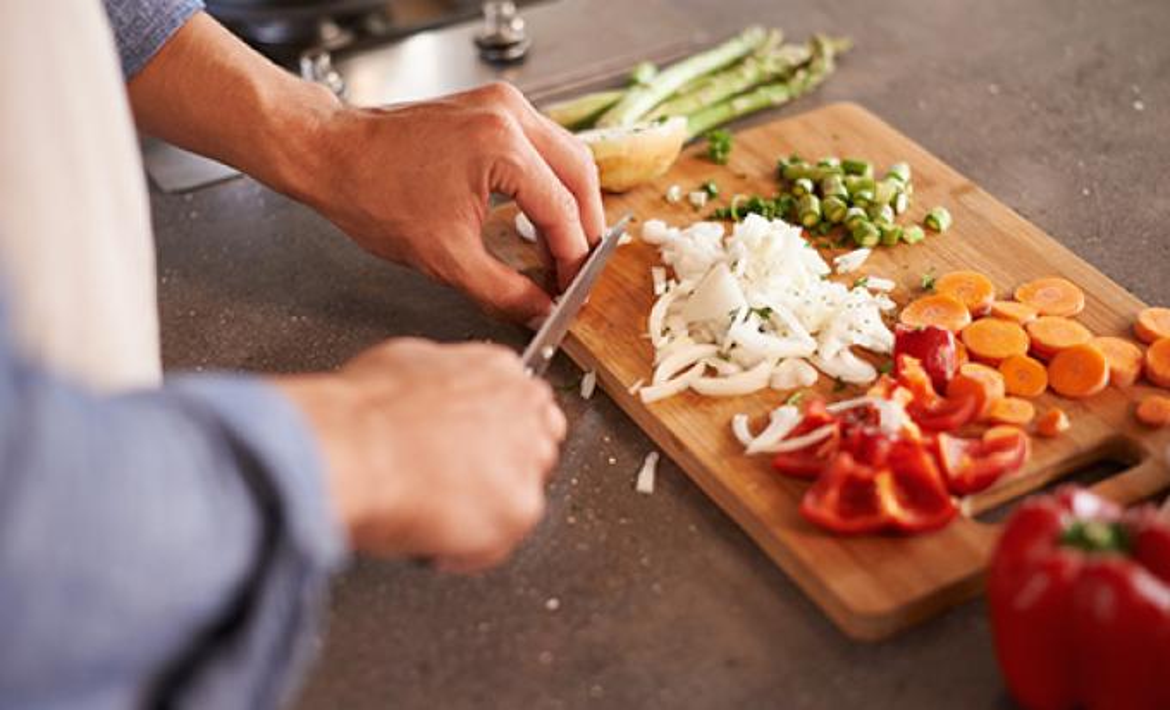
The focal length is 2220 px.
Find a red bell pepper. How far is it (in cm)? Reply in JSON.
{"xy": [880, 494], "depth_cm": 121.7}
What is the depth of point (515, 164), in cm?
136.5
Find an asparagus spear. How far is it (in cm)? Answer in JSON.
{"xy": [680, 78], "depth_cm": 166.3}
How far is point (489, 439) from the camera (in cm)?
110.8
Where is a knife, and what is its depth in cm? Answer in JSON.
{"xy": [570, 303], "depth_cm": 135.1}
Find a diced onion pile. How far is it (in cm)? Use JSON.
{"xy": [757, 312], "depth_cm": 136.8}
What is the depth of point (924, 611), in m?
1.195
